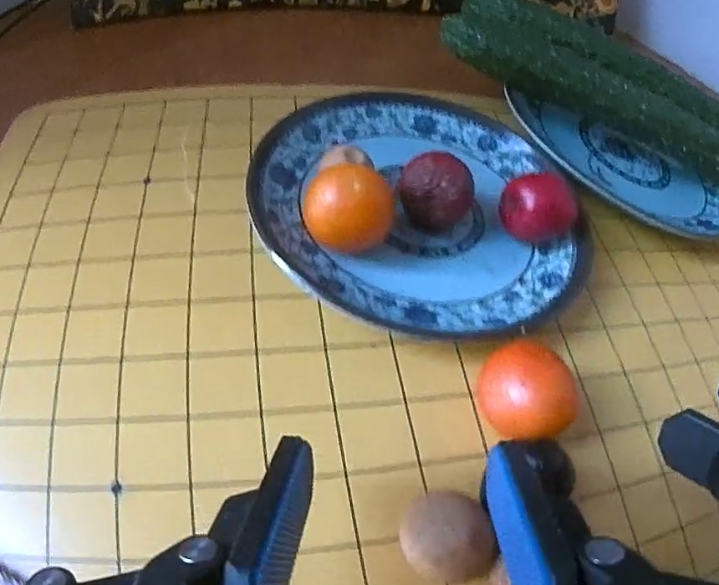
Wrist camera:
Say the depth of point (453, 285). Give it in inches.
7.5in

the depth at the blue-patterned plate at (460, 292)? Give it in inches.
7.4in

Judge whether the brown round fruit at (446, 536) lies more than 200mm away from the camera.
No

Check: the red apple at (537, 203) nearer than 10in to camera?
Yes

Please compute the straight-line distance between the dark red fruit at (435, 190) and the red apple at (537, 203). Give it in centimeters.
4.2cm

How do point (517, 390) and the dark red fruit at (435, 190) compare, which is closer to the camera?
Point (517, 390)

